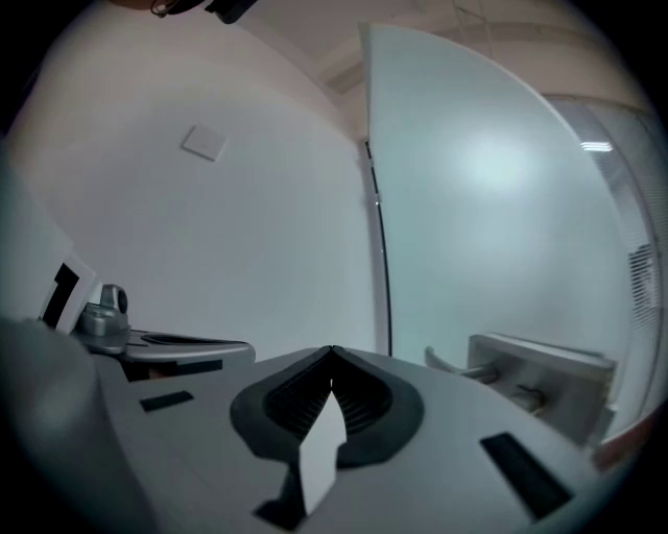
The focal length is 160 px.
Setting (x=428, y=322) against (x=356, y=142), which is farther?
(x=356, y=142)

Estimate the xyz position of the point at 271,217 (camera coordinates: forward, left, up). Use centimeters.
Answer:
(39.5, 16.6, 13.7)

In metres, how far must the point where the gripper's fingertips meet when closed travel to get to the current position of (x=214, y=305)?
0.27

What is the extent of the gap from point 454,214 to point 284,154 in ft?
2.78

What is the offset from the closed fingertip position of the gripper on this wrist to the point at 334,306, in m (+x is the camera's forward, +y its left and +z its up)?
(0.463, -0.008, -0.085)

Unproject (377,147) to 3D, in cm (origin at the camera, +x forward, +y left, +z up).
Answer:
(101.6, -33.1, 93.2)

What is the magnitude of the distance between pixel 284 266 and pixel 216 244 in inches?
7.01

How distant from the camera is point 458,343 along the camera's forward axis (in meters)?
0.62

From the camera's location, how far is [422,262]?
781mm

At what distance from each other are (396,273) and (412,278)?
0.322 feet

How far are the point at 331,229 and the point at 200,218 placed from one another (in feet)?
1.46

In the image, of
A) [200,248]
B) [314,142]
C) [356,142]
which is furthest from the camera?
[356,142]

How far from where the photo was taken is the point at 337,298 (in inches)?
23.24

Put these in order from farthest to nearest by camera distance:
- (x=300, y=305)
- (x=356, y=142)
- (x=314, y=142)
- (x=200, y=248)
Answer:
1. (x=356, y=142)
2. (x=314, y=142)
3. (x=300, y=305)
4. (x=200, y=248)

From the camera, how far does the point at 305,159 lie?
1.739 feet

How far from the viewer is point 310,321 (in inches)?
18.27

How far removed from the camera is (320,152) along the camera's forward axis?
2.054 feet

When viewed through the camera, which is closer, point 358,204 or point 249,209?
point 249,209

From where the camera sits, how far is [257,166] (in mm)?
362

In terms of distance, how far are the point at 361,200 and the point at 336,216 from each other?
35.6cm

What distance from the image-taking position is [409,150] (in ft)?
2.84

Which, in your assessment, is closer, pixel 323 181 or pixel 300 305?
pixel 300 305

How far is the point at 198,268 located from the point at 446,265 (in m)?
0.94

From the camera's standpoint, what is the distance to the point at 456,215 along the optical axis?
2.263 feet

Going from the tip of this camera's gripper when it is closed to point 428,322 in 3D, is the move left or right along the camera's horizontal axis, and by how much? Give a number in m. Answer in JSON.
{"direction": "right", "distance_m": 0.495}

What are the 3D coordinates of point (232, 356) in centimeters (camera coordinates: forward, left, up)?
(9.9, 7.7, -6.7)

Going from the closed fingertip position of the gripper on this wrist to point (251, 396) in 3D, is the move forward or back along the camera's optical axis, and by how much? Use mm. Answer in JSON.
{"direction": "back", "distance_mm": 58}
